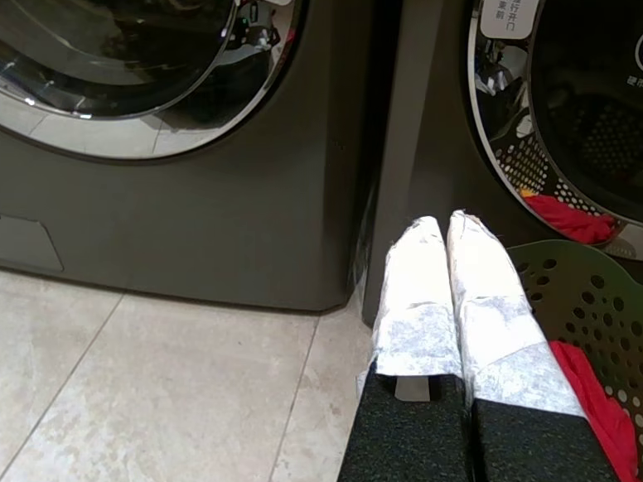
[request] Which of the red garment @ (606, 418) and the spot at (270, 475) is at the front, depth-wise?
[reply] the red garment @ (606, 418)
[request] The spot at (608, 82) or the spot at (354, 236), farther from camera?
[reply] the spot at (354, 236)
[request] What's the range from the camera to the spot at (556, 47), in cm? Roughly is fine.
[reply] about 51 centimetres
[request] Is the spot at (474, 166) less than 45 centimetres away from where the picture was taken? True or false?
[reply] false
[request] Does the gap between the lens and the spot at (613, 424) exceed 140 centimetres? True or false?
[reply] false
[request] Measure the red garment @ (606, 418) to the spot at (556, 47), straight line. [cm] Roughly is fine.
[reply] about 45 centimetres
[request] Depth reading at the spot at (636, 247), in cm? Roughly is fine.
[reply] about 62 centimetres
